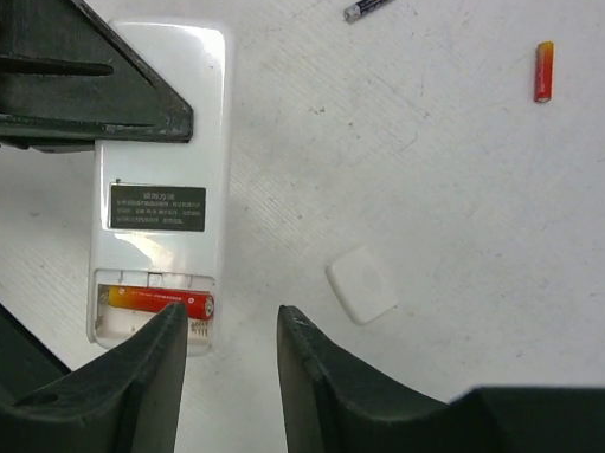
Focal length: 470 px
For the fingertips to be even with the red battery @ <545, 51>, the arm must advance 253 mm.
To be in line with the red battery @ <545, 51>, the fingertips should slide 229 mm to the right.
